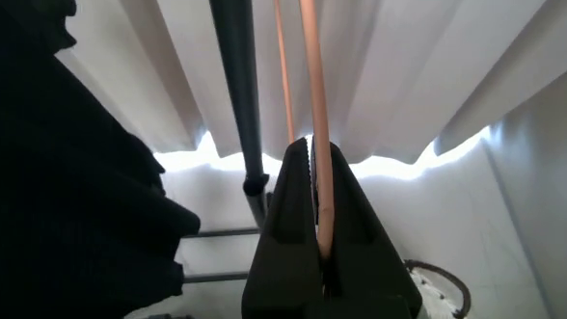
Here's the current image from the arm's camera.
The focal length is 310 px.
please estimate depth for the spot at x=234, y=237 1093 mm.
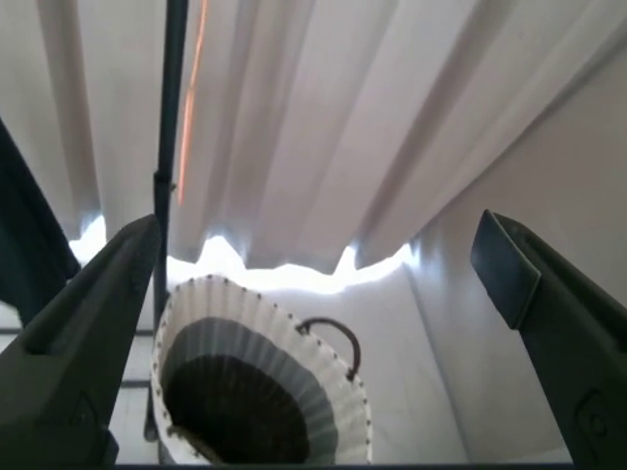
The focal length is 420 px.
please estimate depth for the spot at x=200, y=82 883 mm.
